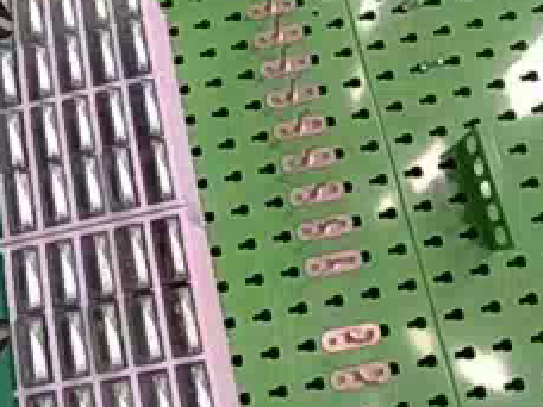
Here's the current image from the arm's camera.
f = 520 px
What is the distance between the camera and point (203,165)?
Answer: 75 centimeters or so.
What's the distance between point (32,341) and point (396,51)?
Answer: The distance is about 62 centimeters.
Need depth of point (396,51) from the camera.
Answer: It's about 76 centimeters away.
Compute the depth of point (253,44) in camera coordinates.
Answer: Approximately 77 centimeters.
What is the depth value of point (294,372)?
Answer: It's 70 centimeters away.
